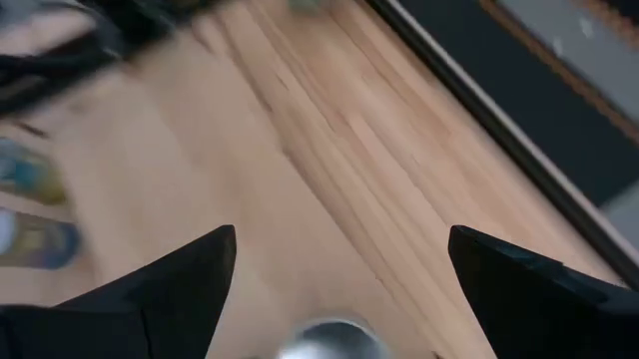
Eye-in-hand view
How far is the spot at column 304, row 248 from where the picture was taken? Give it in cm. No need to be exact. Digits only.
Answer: 28
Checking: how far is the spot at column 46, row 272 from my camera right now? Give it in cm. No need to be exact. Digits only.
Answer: 45
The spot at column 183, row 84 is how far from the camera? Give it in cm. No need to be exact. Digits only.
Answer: 35
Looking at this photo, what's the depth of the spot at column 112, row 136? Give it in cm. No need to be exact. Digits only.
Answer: 34
